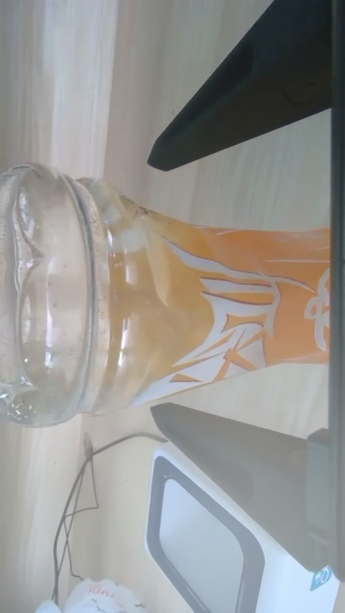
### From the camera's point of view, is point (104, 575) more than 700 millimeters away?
no

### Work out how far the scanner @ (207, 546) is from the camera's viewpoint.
Looks like 198 millimeters.

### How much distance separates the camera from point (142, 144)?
Point (142, 144) sits about 360 millimeters away.

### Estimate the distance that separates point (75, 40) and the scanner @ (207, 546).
Just about 533 millimeters.

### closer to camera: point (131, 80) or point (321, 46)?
Point (321, 46) is closer.

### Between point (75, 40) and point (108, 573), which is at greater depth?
Probably point (108, 573).

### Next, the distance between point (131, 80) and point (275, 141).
They're about 251 millimeters apart.

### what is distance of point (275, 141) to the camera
About 222 millimeters from the camera.

